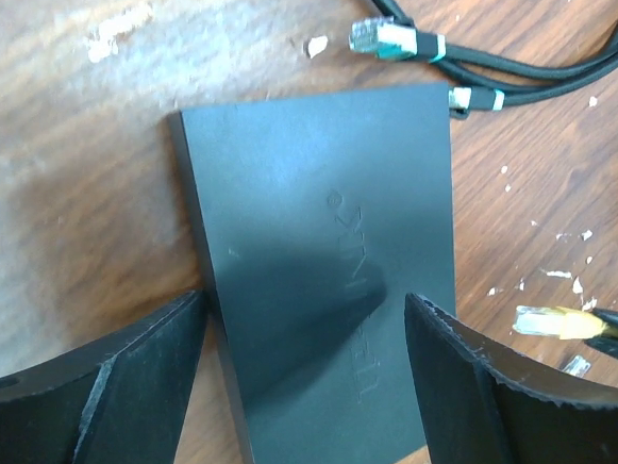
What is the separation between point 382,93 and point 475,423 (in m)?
0.105

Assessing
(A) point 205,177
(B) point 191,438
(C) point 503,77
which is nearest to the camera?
(A) point 205,177

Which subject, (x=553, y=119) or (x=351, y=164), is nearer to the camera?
(x=351, y=164)

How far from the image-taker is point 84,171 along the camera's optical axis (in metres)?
0.130

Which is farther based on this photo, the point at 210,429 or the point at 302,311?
the point at 210,429

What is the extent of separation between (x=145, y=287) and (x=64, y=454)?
0.261 feet

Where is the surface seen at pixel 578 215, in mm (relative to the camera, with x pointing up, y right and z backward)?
(10, 169, -251)

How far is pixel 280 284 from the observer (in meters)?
0.137

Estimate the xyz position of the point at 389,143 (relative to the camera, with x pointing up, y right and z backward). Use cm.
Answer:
(3.1, 2.9, -14.6)

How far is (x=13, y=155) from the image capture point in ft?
0.399

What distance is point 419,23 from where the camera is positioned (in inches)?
6.80

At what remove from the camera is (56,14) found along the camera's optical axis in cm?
11.9

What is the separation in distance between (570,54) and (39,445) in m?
0.273

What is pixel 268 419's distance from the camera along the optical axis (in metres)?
0.145

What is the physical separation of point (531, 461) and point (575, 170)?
23.3 centimetres

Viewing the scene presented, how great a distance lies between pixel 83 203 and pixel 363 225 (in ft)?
0.299

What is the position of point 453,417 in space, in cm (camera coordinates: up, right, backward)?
(-4.2, 3.3, -9.2)

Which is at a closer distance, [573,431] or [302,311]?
[573,431]

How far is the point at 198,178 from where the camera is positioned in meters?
0.120

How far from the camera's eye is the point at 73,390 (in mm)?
72

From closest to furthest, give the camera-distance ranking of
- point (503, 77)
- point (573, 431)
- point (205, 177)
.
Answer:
point (573, 431), point (205, 177), point (503, 77)

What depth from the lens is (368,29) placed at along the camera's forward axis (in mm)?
136

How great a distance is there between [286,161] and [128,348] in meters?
0.069
